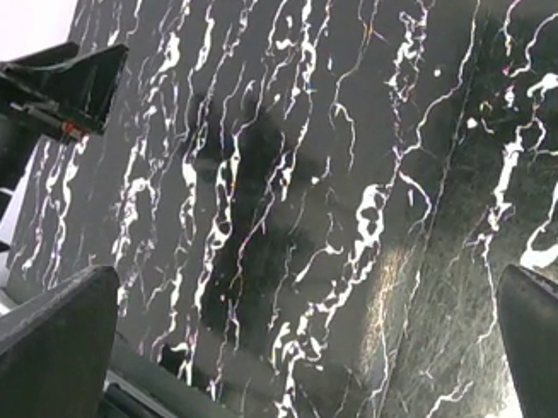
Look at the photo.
Give the depth of point [149, 193] relative to the camera.
Answer: Looks like 67.3 cm.
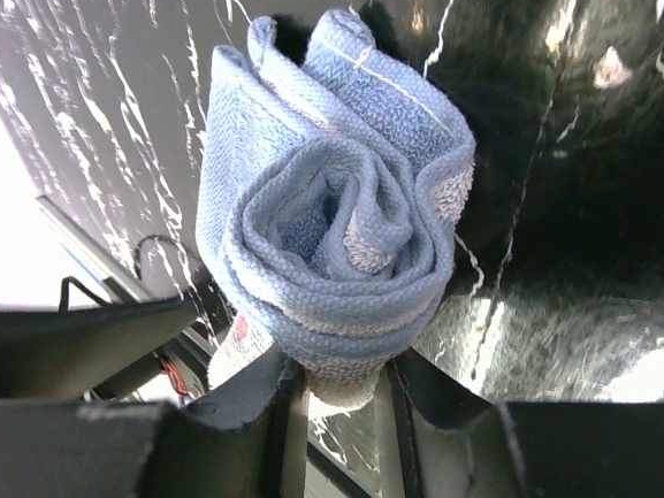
Give the depth of point [649, 114] relative to the camera.
Answer: Looks like 8.1 cm.
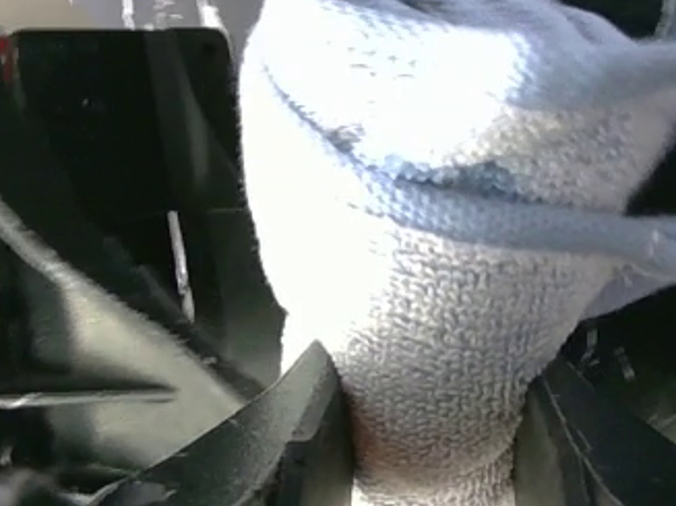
Give the depth of point [160, 399] relative to the camera.
Answer: Looks like 16.9 cm.
